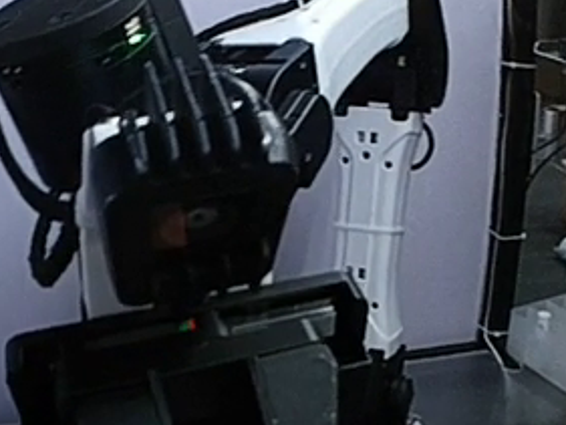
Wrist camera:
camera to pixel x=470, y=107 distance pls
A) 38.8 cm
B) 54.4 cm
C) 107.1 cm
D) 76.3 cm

D

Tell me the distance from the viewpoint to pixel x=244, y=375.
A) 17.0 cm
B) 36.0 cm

A

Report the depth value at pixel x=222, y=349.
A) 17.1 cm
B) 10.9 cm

A

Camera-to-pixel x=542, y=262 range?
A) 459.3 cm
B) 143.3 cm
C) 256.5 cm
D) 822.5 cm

C

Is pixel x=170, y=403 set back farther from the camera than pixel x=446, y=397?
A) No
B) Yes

A

